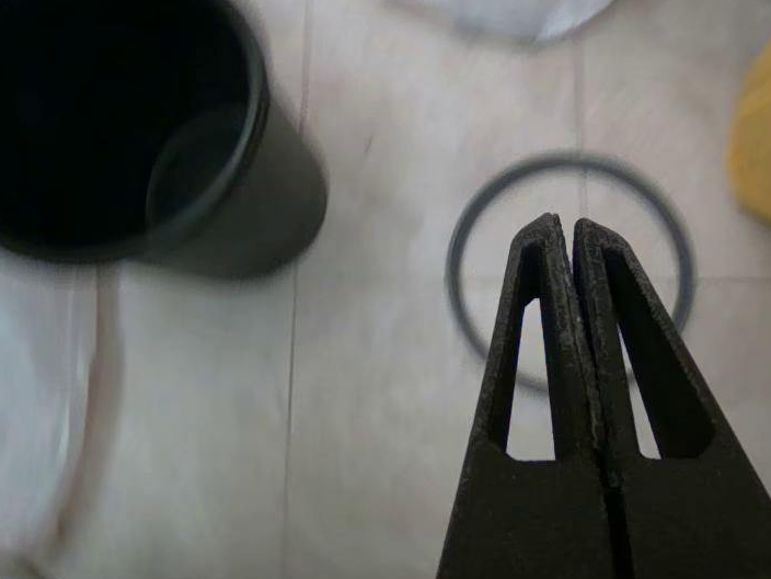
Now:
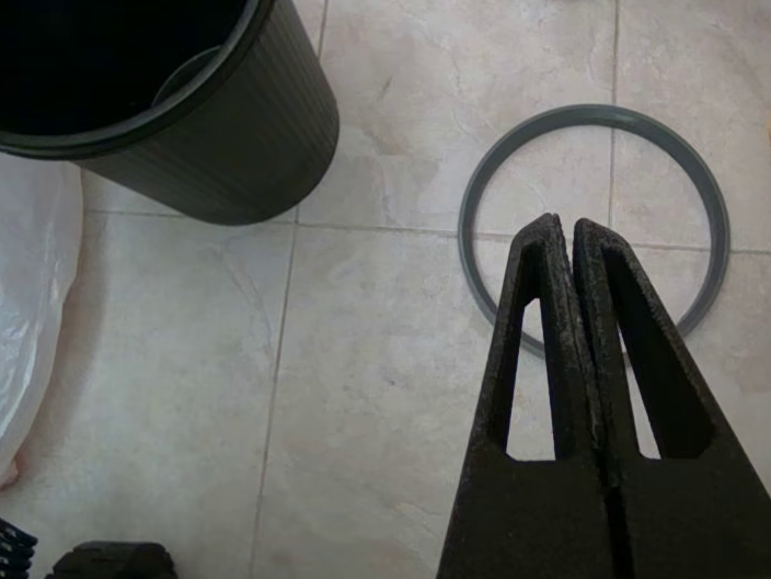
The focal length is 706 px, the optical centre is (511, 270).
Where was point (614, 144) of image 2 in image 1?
[586, 185]
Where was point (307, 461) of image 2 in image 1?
[323, 500]
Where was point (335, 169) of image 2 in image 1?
[328, 227]
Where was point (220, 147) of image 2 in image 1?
[227, 239]
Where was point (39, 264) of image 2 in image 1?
[64, 342]
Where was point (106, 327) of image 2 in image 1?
[128, 389]
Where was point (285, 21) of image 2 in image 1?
[277, 124]
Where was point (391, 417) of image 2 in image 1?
[397, 454]
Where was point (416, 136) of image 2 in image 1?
[401, 191]
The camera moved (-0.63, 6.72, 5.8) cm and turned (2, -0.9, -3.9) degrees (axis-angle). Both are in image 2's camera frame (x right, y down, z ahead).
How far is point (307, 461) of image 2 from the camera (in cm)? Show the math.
In image 1: (323, 500)
Lens distortion: small
Without the rotation = (323, 500) rotated by (-2, 0.9, 3.9) degrees = (317, 513)
Disparity in y = 513 - 461 = 52 px
Pixels from centre = 513 - 270 = 243 px
Depth = (focal length · move down - pixels from centre · move ahead) / disparity = (706 · 6.72 - 243 · 5.8) / 52 = (4744.32 - 1409.4) / 52 = 3334.92 / 52 = 64.1 cm
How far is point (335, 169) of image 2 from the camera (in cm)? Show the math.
In image 1: (328, 227)
Lens distortion: small
Without the rotation = (328, 227) rotated by (-2, 0.9, 3.9) degrees = (343, 240)
Disparity in y = 240 - 169 = 71 px
Pixels from centre = 240 - 270 = -30 px
Depth = (focal length · move down - pixels from centre · move ahead) / disparity = (706 · 6.72 - (-30) · 5.8) / 71 = (4744.32 - (-174)) / 71 = 4918.32 / 71 = 69.3 cm
